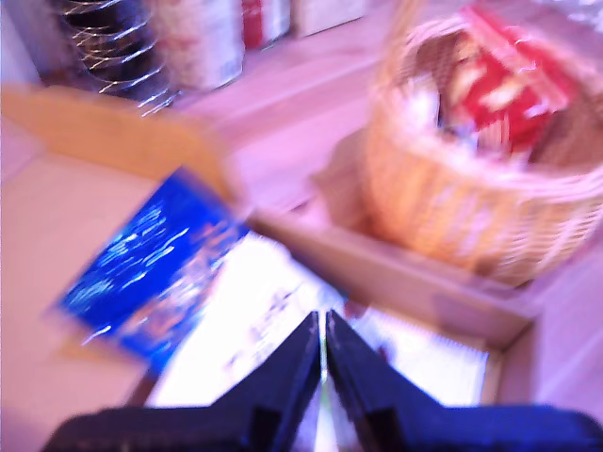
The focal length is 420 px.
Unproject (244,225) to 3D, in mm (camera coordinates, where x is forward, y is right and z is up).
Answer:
(276, -41, 4)

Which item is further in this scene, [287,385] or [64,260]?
[64,260]

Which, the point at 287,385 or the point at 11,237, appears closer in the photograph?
the point at 287,385

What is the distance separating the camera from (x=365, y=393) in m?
0.083

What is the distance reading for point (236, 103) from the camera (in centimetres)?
44.1

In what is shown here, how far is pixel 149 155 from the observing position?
31.3cm

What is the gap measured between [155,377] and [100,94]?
305mm

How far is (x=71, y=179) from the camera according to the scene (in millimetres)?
318

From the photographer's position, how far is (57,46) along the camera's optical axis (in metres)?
0.386

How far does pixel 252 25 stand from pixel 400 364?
0.402 meters

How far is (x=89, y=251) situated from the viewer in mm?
278

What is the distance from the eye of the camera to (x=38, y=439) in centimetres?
21.2

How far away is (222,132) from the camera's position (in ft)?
1.370

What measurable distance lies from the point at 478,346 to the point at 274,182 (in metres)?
0.210

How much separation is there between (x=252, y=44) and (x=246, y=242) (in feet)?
1.065

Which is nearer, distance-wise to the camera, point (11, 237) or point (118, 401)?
point (118, 401)

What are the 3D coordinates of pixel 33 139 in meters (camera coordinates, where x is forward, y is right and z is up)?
(0.327, -0.210, 0.070)
